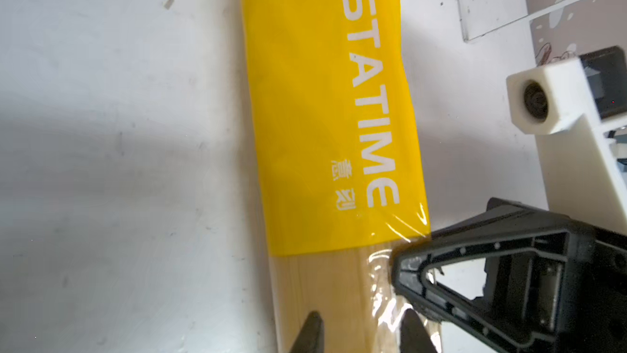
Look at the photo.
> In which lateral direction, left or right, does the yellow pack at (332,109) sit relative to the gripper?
left
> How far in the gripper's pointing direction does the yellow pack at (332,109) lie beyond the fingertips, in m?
0.083 m
